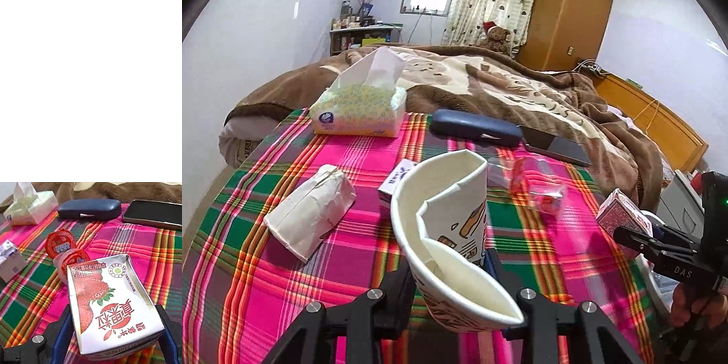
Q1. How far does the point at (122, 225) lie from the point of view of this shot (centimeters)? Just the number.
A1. 25.9

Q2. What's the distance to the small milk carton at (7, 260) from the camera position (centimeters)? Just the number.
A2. 23.0

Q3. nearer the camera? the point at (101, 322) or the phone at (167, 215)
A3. point at (101, 322)

